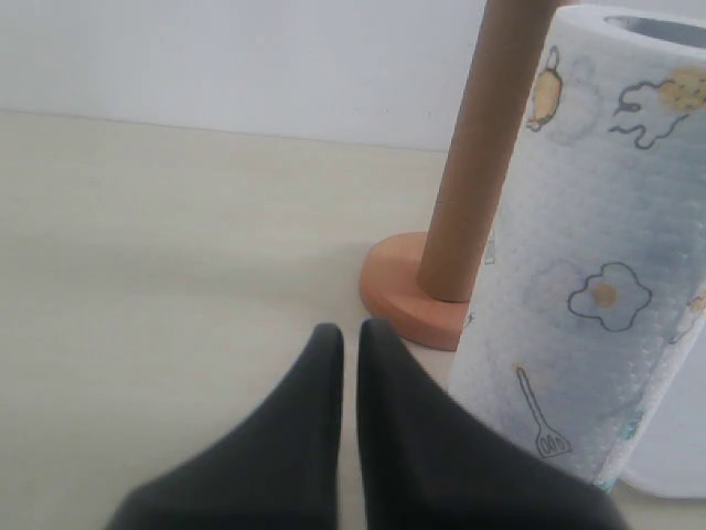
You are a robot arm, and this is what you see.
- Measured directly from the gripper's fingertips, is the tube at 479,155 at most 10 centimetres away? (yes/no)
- no
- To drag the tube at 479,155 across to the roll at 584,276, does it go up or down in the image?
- down
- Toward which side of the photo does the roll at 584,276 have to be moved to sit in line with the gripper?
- left
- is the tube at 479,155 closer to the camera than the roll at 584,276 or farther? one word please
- farther
